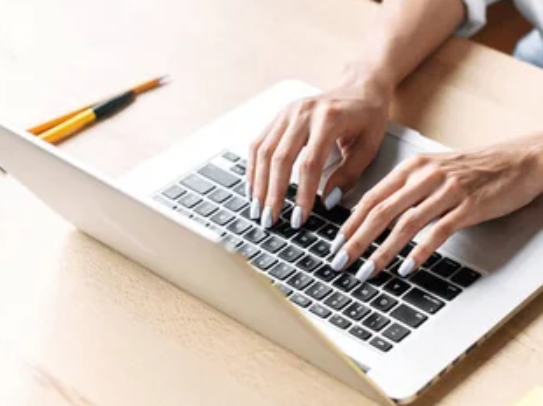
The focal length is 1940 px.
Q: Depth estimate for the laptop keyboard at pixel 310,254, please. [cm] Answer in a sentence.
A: The range from the camera to the laptop keyboard at pixel 310,254 is 145 cm.
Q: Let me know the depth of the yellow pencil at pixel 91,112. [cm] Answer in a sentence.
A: From the lens, the yellow pencil at pixel 91,112 is about 162 cm away.
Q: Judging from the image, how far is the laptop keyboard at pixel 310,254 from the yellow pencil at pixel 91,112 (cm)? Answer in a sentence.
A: In the real scene, the laptop keyboard at pixel 310,254 and the yellow pencil at pixel 91,112 are separated by 28 cm, point to point.
